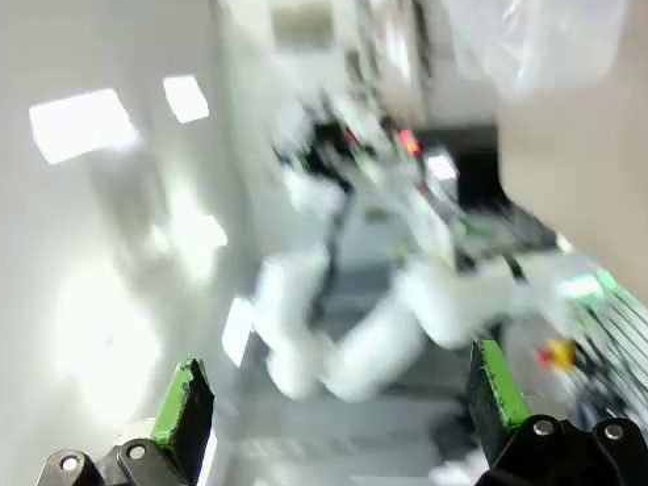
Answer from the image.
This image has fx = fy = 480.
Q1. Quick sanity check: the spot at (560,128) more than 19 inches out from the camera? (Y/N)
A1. Y

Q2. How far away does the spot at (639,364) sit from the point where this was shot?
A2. About 28.9 inches

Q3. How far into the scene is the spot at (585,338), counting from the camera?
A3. About 35.3 inches

